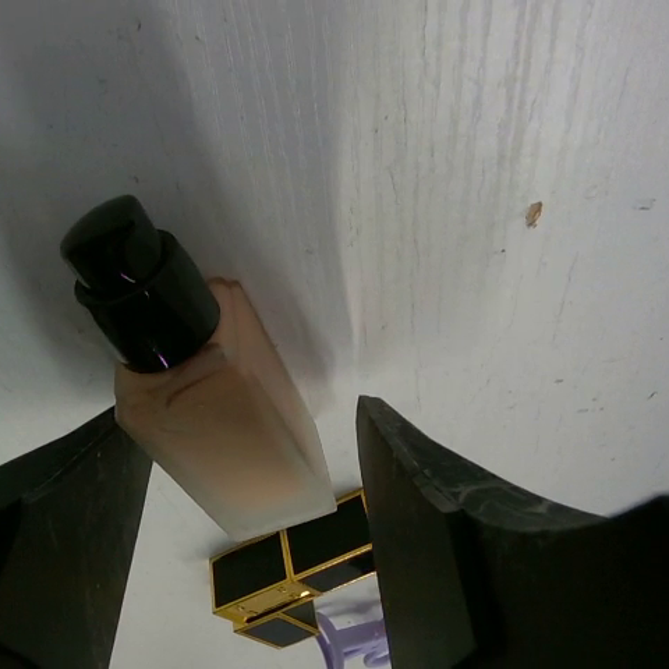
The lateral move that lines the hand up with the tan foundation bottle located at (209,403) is 0.007 m left.
